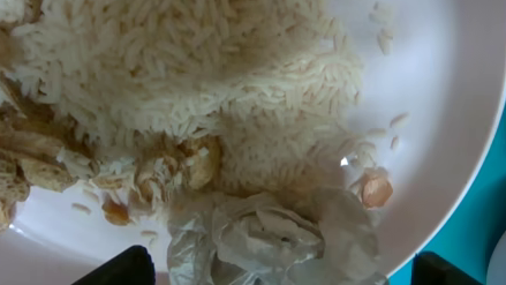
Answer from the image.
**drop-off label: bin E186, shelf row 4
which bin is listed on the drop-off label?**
bin E186

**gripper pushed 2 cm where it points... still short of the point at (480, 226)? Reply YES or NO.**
YES.

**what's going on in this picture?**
a close-up looks down at a white plate with scattered rice grains, broken brown bits and a crumpled wrapper, with dark gripper tips at the bottom edge and a teal surface to the right.

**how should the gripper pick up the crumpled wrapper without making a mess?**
pinch it gently near the top and lift it slowly so the loose grains don't scatter.

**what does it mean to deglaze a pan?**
adding liquid to loosen the browned bits

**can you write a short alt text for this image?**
a white plate holding loose rice, brown shell-like pieces and a crumpled pale wrapper, seen from above.

